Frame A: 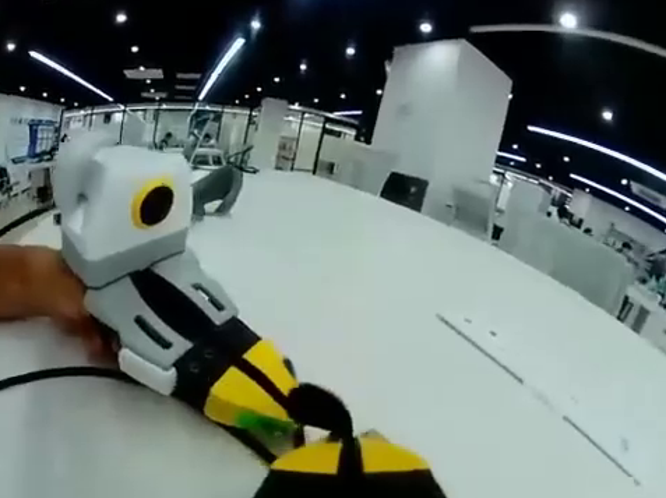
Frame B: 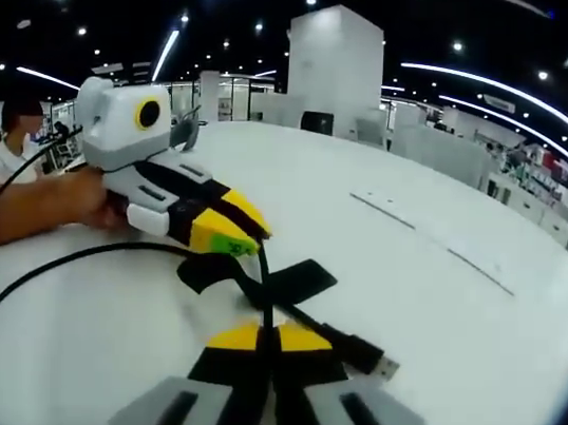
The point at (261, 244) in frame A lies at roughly 16.6 inches from the camera.
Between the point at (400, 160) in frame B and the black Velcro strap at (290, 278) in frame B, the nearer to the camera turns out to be the black Velcro strap at (290, 278) in frame B.
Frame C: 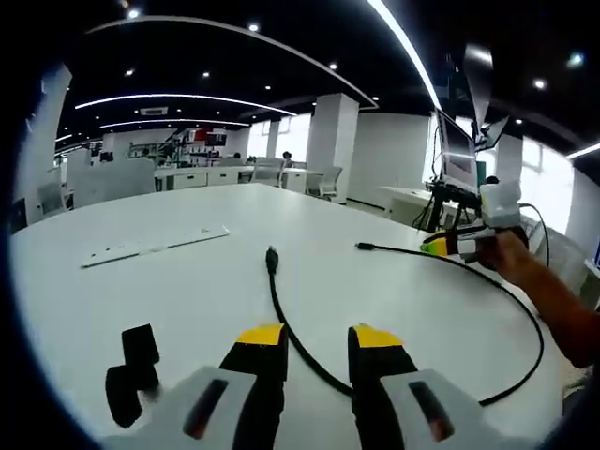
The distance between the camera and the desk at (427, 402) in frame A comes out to 7.1 inches.
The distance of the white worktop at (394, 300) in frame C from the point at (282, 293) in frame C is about 5.2 inches.
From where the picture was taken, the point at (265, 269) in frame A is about 13.5 inches away.
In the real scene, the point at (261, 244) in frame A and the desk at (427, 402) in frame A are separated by 12.5 inches, point to point.
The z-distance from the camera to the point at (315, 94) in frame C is 156.6 inches.
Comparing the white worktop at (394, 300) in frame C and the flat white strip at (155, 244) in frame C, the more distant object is the flat white strip.
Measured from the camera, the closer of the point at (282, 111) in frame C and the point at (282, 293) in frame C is the point at (282, 293) in frame C.
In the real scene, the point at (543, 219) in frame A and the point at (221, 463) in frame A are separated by 41.4 inches, point to point.
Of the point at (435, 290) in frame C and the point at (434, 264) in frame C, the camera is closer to the point at (435, 290) in frame C.
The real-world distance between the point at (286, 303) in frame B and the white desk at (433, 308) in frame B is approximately 4.8 inches.
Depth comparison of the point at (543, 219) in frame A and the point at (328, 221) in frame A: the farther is the point at (543, 219) in frame A.
